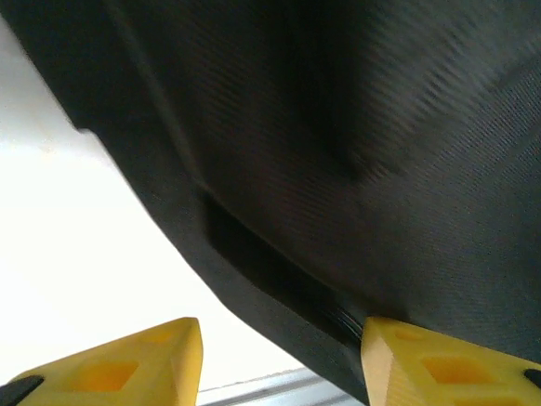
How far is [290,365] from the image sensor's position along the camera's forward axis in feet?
0.934

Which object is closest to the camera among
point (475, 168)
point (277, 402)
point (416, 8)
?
point (416, 8)

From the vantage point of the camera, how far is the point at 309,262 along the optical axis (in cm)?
8.3

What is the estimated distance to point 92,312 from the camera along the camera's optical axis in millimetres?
188

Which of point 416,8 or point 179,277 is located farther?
point 179,277

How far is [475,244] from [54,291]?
17.9cm

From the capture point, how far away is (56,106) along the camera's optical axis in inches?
5.99

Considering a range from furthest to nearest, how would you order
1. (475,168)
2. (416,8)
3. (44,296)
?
1. (44,296)
2. (475,168)
3. (416,8)

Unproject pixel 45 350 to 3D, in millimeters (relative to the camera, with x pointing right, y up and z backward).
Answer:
(-111, -73, -181)

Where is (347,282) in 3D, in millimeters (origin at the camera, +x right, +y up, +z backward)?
(18, -19, -87)

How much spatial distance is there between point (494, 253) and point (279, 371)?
0.719 feet

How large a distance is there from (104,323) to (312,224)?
0.160m

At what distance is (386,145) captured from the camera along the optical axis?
0.242ft

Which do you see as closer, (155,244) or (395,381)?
(395,381)

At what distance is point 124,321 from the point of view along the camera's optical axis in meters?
0.199

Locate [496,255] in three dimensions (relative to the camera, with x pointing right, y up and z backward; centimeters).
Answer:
(6.5, -1.5, -10.3)

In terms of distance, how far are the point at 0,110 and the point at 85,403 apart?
0.433 ft

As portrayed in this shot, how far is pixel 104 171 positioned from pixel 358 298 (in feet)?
0.437

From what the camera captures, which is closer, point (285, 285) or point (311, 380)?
point (285, 285)

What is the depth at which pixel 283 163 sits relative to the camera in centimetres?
7.5

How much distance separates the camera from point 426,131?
0.247 ft

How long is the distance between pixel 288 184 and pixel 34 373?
5.9 centimetres

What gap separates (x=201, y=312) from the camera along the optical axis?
8.83 inches
